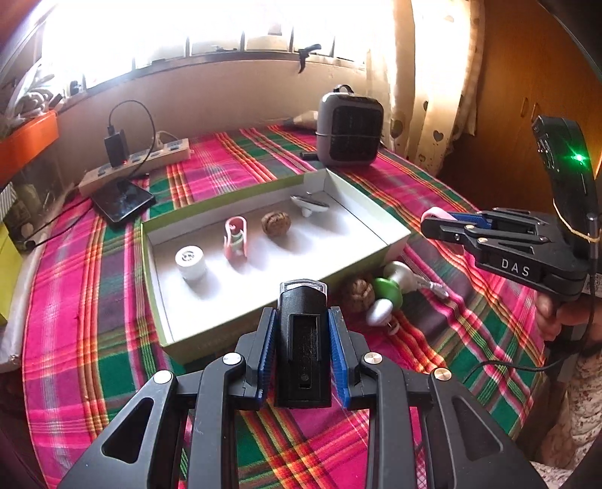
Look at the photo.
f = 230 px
The picture puts the power strip at [139, 162] at a depth of 13.1 inches.
The white cylindrical cap at [191, 262] and the pink clip-like case at [236, 239] are 2.0 inches apart.
In the depth comparison of the dark phone at [122, 203] and the pink clip-like case at [236, 239], the closer one is the pink clip-like case.
